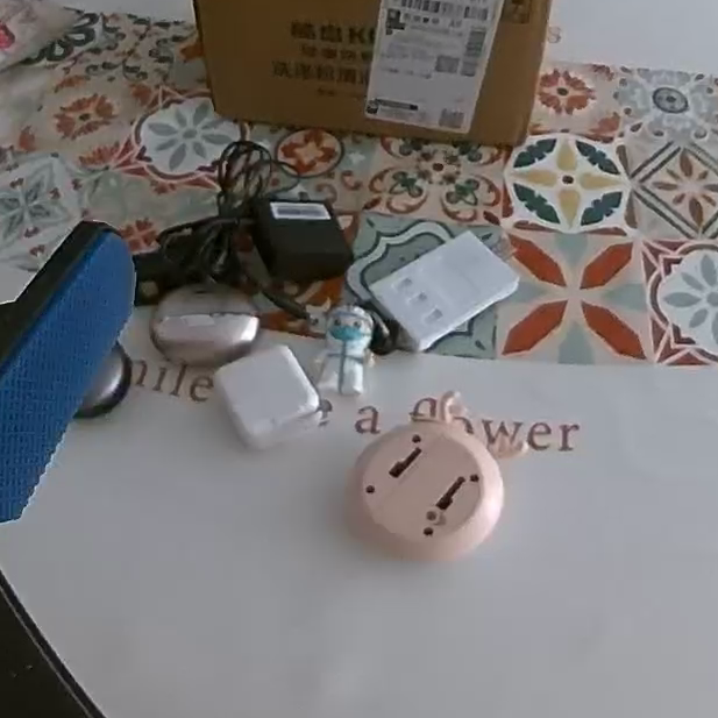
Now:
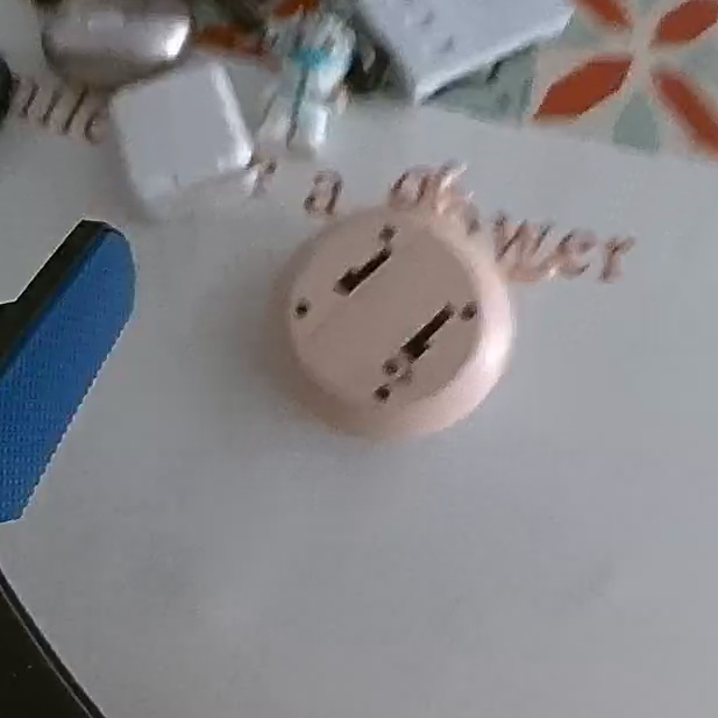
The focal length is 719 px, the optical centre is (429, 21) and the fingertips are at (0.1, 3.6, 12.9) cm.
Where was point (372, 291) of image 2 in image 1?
[413, 474]
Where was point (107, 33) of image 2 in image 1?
[201, 328]
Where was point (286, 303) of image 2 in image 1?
[359, 488]
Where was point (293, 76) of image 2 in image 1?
[337, 346]
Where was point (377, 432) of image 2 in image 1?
[427, 557]
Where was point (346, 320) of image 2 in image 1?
[399, 493]
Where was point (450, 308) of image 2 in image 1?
[463, 478]
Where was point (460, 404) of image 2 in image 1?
[476, 535]
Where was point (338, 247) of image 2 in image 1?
[385, 451]
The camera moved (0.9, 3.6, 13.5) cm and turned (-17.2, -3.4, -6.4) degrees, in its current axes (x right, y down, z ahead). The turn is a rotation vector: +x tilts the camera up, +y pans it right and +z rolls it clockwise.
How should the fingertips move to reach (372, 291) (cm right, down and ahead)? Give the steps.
In image 1: (413, 474)
Lens distortion: too large to triangulate
Depth: about 19.4 cm
Right of the camera: about -1.6 cm
Down from the camera: about 7.7 cm
From the fingertips = (right, down, depth) - fingertips = (-1.6, 7.7, 19.4) - (0.1, 3.6, 12.9) = (-1.7, 4.1, 6.5) cm
Would closing now pinch that exact spot? no
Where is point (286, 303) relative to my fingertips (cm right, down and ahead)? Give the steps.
In image 1: (359, 488)
Lens distortion: too large to triangulate
Depth: about 19.3 cm
Right of the camera: about -4.1 cm
Down from the camera: about 8.1 cm
From the fingertips = (right, down, depth) - fingertips = (-4.1, 8.1, 19.3) - (0.1, 3.6, 12.9) = (-4.2, 4.5, 6.4) cm
Would closing now pinch that exact spot? no
